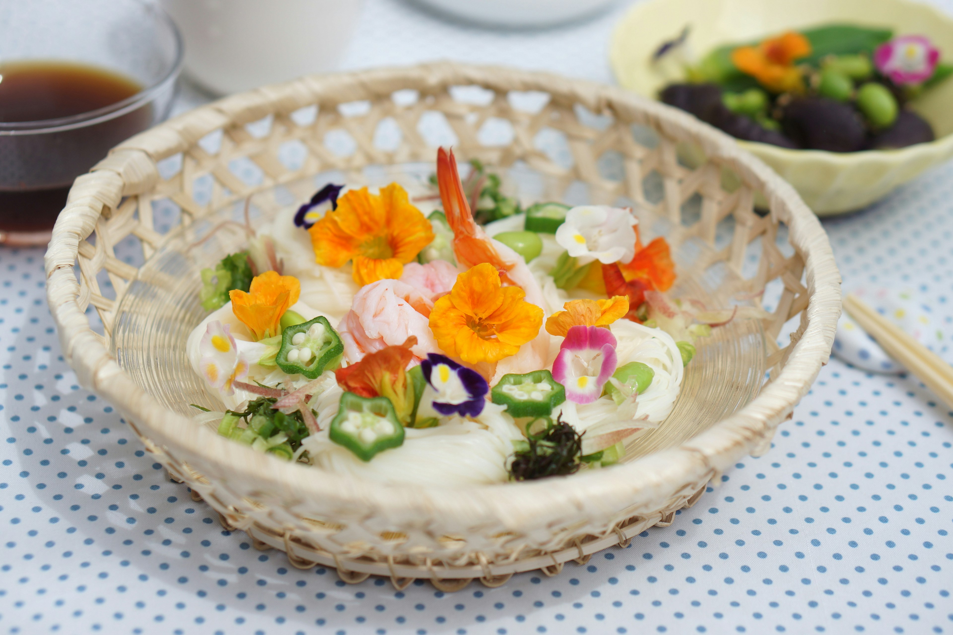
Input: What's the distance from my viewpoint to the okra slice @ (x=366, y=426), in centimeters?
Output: I'd say 30.2 cm.
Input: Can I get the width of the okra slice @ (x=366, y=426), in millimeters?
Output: I'd say 21 mm.
